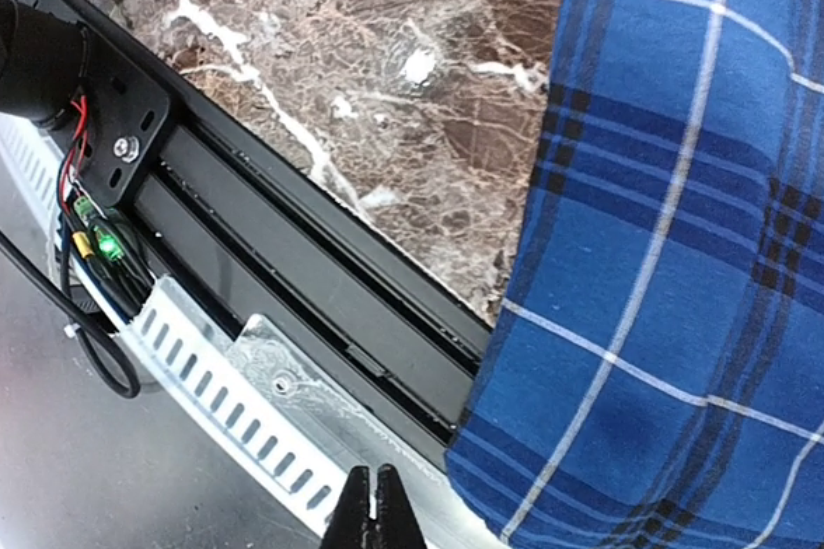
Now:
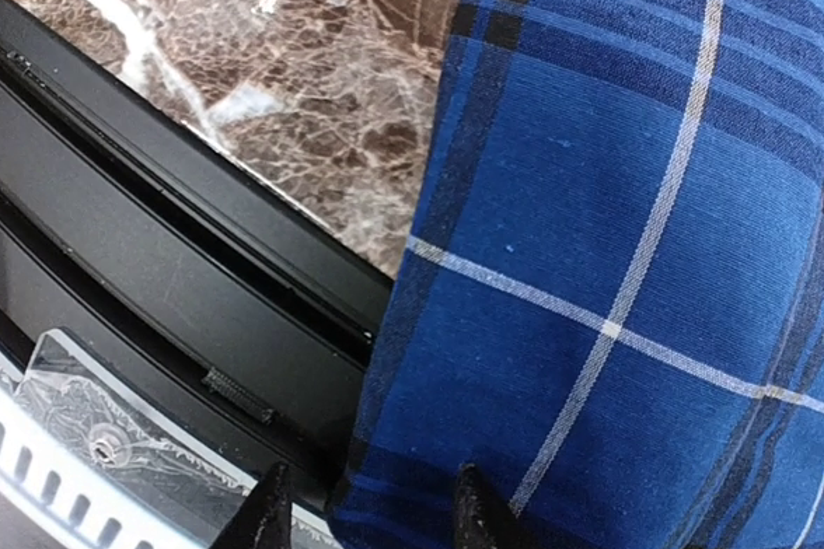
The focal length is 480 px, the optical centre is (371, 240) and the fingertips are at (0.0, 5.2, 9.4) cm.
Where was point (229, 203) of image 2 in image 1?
[369, 251]
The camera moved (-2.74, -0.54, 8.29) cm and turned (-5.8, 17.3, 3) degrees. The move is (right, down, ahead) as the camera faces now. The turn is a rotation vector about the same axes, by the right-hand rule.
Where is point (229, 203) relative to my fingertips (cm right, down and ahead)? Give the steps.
Same point in image 1: (369, 251)
Lens distortion: too large to triangulate
Estimated depth ≈ 9.8 cm
Right of the camera = (x − centre x) × depth / focal length = (229 − 371) × 9.8 / 480 = -2.9 cm
Down from the camera = (y − centre y) × depth / focal length = (203 − 240) × 9.8 / 480 = -0.8 cm
From the fingertips = (right, down, depth) − fingertips = (-2.9, -0.8, 9.8) − (0.0, 5.2, 9.4) = (-2.9, -6.0, 0.4) cm
Would the fingertips close on that exact spot? no
